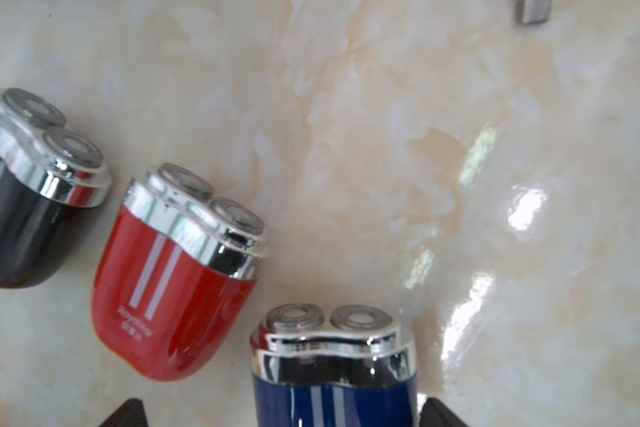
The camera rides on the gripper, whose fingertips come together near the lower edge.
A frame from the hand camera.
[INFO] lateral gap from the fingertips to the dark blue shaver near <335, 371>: right: 1.6 centimetres
